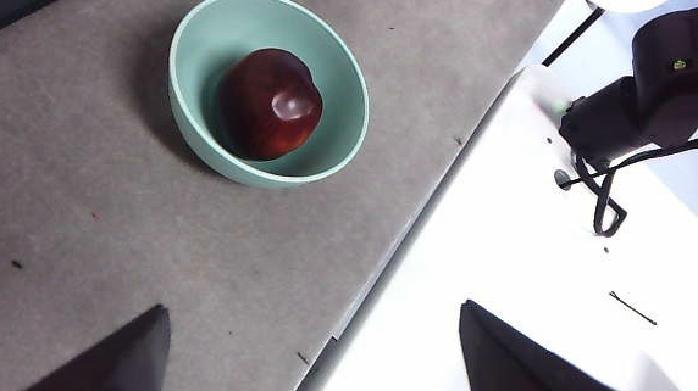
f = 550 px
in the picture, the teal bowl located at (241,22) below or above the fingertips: above
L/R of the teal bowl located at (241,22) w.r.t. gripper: left
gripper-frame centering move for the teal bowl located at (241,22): 4.8 cm to the left; 4.5 cm up
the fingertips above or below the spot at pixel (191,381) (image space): above
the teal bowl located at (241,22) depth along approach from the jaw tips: 25.2 cm
